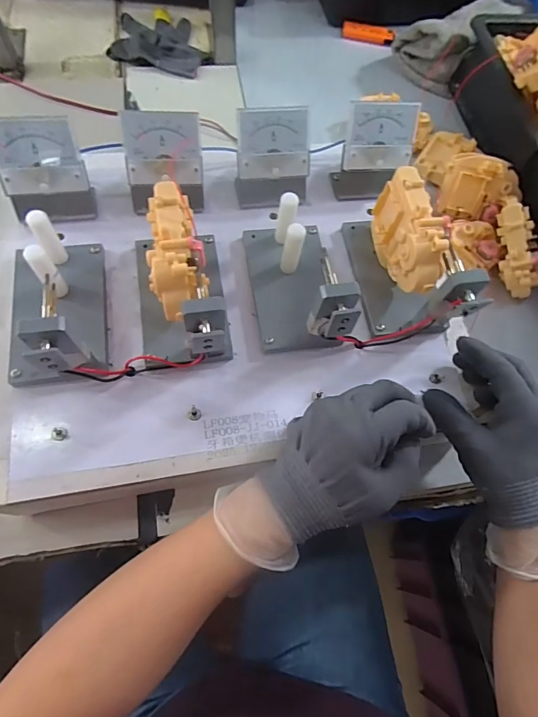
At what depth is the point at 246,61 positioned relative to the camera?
1.996 feet

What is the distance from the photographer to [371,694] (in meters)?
0.44

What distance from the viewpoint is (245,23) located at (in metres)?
0.65

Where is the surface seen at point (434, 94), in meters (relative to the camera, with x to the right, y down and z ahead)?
(0.239, -0.382, 0.613)

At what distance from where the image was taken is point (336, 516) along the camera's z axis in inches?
10.56

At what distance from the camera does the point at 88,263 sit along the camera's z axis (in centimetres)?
35.8

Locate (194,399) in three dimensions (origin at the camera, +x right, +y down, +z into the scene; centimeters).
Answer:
(-5.7, 3.2, 32.7)

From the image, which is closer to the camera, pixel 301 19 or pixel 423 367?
pixel 423 367

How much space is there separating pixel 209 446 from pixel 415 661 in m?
1.01

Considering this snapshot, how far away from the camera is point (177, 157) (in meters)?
0.36

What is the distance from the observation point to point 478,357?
319 mm

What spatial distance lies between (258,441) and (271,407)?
0.094 ft

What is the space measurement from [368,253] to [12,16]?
66.8 centimetres

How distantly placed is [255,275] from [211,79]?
373 mm

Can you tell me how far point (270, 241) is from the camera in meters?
0.38

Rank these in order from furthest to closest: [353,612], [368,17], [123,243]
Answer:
1. [368,17]
2. [353,612]
3. [123,243]

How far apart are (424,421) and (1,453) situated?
0.29 m

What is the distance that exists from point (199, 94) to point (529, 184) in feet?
1.40

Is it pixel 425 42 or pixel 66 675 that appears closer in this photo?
pixel 66 675

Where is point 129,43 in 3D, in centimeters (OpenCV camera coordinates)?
(-19.2, -43.3, 58.2)

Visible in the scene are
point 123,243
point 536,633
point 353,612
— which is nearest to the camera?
point 536,633

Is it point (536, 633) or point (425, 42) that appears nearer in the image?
point (536, 633)

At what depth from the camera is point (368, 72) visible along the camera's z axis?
61.8 centimetres
